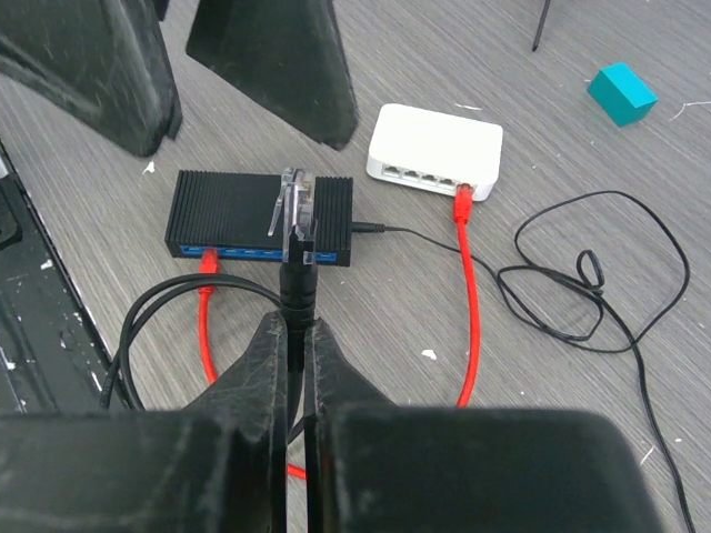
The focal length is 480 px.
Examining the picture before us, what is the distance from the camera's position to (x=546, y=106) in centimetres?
46.3

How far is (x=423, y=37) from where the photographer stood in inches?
19.45

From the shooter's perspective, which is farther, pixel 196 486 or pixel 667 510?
pixel 667 510

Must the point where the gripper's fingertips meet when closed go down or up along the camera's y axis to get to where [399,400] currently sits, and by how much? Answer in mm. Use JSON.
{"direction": "down", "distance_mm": 72}

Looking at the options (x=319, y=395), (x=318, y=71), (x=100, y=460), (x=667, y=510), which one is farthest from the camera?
(x=667, y=510)

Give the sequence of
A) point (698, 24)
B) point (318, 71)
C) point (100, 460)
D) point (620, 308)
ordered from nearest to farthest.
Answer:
point (100, 460)
point (318, 71)
point (620, 308)
point (698, 24)

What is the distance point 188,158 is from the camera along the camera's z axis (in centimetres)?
41.0

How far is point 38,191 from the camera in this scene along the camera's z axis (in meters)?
0.39

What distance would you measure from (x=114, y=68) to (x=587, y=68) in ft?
1.67

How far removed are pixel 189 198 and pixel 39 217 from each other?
13.5 cm

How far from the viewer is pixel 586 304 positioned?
1.241 ft

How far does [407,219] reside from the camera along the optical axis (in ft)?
1.31

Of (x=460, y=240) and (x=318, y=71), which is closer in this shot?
(x=318, y=71)

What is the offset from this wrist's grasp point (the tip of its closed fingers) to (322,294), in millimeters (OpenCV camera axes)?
(-8, 2, 217)

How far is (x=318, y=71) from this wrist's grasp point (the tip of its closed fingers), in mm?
81

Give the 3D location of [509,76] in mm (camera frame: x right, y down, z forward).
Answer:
(146, -183, 478)

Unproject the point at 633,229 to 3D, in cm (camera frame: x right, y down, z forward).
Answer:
(22.4, -3.0, 41.0)

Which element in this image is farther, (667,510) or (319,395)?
(667,510)

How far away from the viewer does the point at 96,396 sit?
1.040ft

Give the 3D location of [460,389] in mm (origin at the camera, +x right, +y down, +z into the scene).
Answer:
(72, 86, 341)

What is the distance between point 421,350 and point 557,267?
0.13 meters

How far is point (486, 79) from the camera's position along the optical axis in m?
0.47

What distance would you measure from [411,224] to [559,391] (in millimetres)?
162

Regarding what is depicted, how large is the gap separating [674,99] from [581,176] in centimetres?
13.9

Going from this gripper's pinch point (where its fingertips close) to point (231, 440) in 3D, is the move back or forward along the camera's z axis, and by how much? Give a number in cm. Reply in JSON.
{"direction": "back", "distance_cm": 10.9}

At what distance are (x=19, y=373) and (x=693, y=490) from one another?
46.0cm

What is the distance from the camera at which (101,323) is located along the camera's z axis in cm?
34.0
